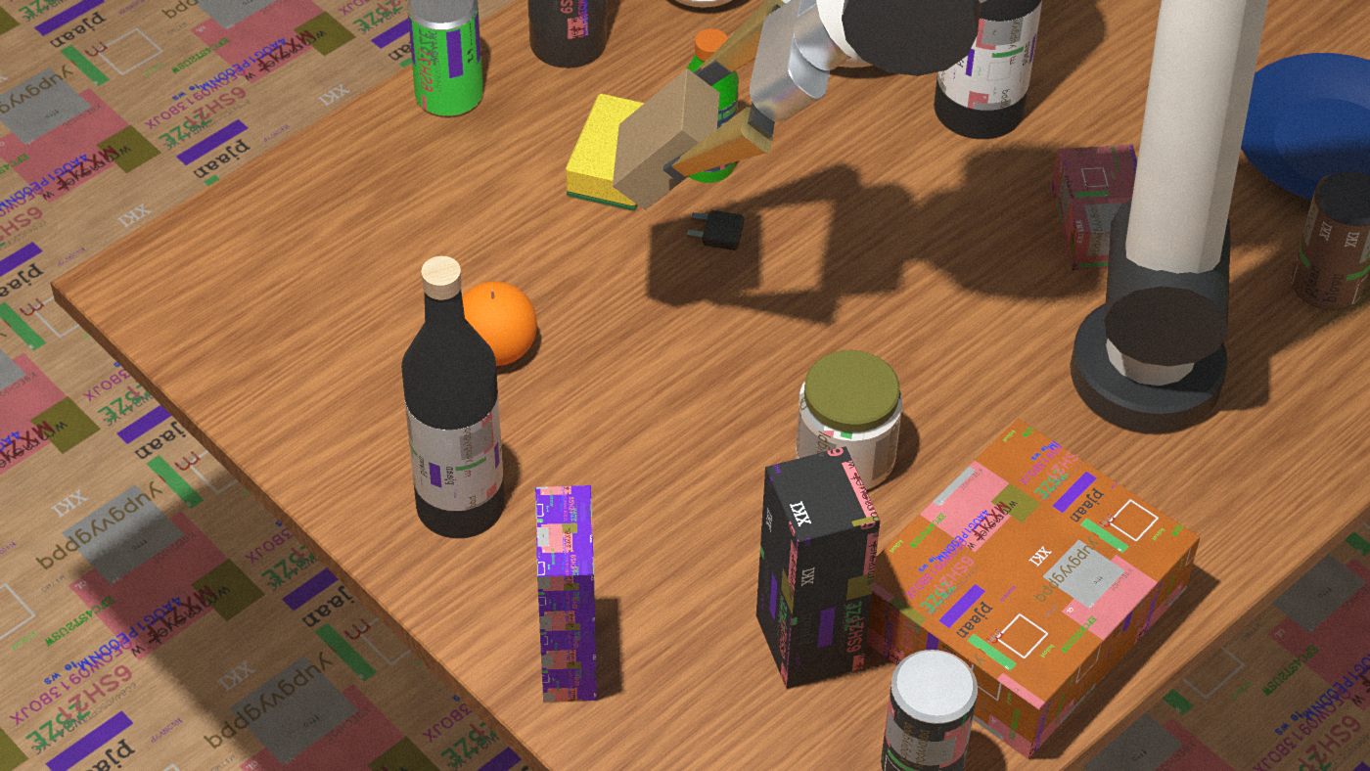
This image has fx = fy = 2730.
<question>Tell me the distance from the viewpoint to the box @ column 816, row 566. No need to be exact.</question>
<answer>about 7 ft</answer>
<question>Who is nearer to the camera, the plug @ column 718, row 229 or the bottle @ column 452, row 413?</question>
<answer>the bottle</answer>
<question>What distance separates the spot at pixel column 862, row 399 from the camera? No need to be exact.</question>
<answer>about 8 ft</answer>
<question>Q: distance between the spot at pixel column 1323, row 217 and the bottle @ column 452, row 413? No need to be exact.</question>
<answer>about 3 ft</answer>
<question>Find the distance between the spot at pixel column 1056, row 205 and the camera. No need to be exact.</question>
<answer>about 8 ft</answer>
<question>Let me check the distance from the spot at pixel column 862, row 399 to the plug @ column 718, row 229. No need to be exact.</question>
<answer>about 1 ft</answer>
<question>What depth does the camera see the spot at pixel column 1177, row 227 at? No need to be exact.</question>
<answer>about 7 ft</answer>
